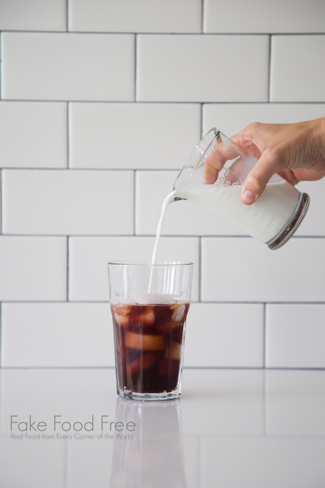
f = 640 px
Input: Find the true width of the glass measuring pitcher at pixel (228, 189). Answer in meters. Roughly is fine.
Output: Approx. 0.07 meters.
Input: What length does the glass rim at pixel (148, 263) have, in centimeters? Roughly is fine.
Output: Approx. 9 centimeters.
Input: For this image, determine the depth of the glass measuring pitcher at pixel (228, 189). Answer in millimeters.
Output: Approx. 614 millimeters.
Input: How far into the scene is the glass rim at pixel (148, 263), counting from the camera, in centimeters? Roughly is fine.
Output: Approx. 72 centimeters.
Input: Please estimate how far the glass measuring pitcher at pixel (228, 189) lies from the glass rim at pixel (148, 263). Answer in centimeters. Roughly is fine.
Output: Approx. 15 centimeters.
